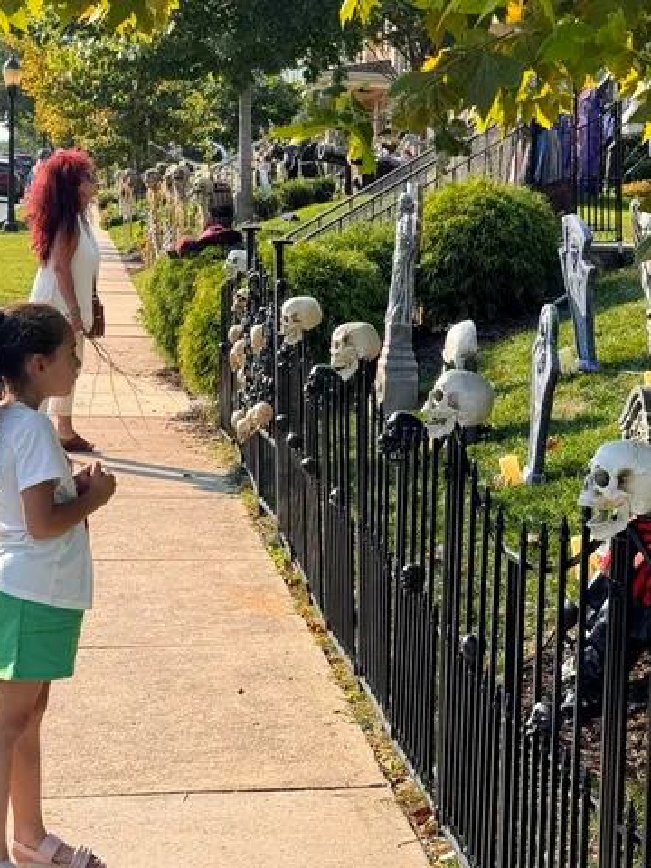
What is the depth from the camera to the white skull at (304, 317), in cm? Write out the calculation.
Edge pixels: (295, 296), (295, 344)
Real size parallel to the image plane ≈ 21.8 cm
Apparent size = 344 - 296 = 48 px
Focal length ≈ 1500 px
Depth = focal length · real size / apparent size = 1500 · 21.8 / 48 = 681.2 cm
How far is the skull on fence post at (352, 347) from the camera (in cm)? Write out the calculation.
Edge pixels: (348, 322), (348, 380)
Real size parallel to the image plane ≈ 24.7 cm
Apparent size = 380 - 322 = 58 px
Depth = focal length · real size / apparent size = 1500 · 24.7 / 58 = 638.8 cm
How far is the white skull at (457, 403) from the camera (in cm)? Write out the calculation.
Edge pixels: (422, 407), (493, 407)
Real size parallel to the image plane ≈ 20.8 cm
Apparent size = 493 - 422 = 71 px
Depth = focal length · real size / apparent size = 1500 · 20.8 / 71 = 439.4 cm
